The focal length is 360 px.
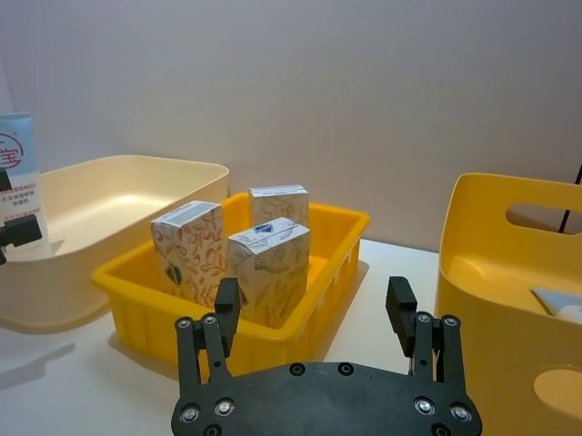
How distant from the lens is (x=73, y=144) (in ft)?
2.362

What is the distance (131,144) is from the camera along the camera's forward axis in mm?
651

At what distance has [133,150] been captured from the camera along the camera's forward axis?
654 mm

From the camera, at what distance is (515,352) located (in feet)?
0.624

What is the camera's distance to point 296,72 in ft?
1.574

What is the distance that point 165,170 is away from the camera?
2.027 ft

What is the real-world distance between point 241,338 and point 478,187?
343mm

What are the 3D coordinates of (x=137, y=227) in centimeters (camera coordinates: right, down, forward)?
(-15.9, 1.0, 36.5)

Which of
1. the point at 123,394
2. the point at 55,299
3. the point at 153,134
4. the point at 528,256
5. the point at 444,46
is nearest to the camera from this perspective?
the point at 123,394

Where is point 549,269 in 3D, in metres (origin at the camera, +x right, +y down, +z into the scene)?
(0.309, 0.062, 0.425)

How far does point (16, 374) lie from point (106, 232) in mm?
273

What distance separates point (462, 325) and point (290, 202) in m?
0.220

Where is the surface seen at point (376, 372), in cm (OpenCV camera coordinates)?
(2.8, 5.2, 11.8)

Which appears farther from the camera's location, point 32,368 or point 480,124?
point 480,124

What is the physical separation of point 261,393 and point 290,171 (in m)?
0.443

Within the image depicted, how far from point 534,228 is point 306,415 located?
0.444m

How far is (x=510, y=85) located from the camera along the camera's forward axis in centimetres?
39.3

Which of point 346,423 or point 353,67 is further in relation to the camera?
point 353,67

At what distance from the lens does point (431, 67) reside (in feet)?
1.367

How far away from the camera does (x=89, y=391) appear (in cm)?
26.9

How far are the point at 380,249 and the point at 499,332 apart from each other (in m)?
0.310

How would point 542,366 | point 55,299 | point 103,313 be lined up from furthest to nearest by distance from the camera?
point 103,313 > point 55,299 > point 542,366

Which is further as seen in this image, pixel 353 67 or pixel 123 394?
pixel 353 67
